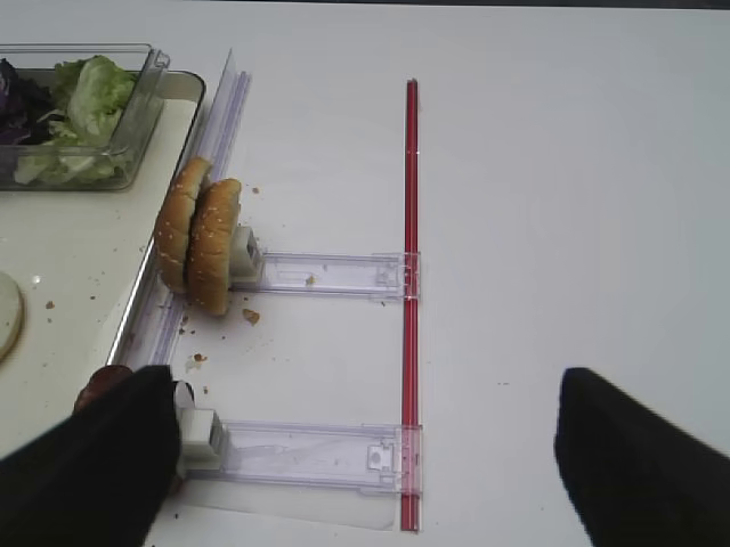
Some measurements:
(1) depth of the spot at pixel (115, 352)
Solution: 354 millimeters
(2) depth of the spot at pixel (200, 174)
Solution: 345 millimeters
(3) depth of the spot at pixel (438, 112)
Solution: 513 millimeters
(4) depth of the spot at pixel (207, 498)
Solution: 316 millimeters
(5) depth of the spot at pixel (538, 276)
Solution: 404 millimeters
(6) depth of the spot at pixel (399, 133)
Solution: 496 millimeters
